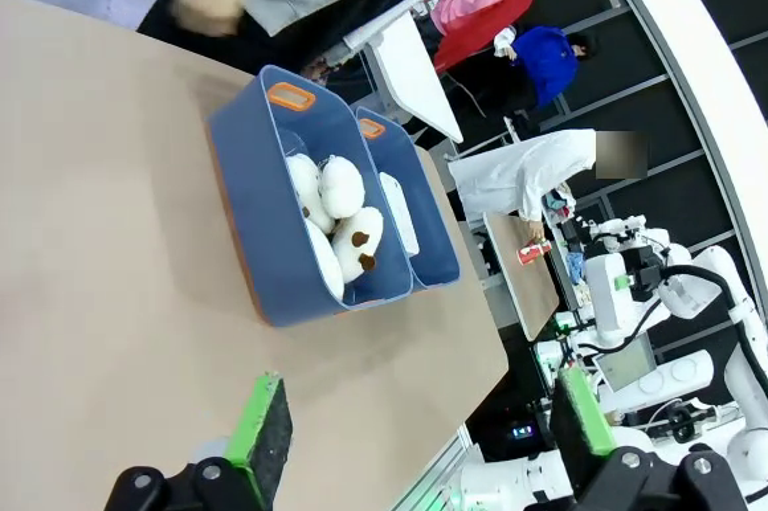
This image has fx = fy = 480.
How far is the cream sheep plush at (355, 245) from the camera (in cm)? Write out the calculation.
True span ≈ 9.0 cm
Edge pixels: (347, 283), (363, 208)
Apparent span = sqrt((363 - 347)^2 + (283 - 208)^2) = 77 px
Distance = focal length * true span / apparent span = 480 * 9.0 / 77 = 56.1 cm
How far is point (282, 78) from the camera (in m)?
0.513
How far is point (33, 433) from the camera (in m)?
0.221
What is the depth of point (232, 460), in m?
0.100
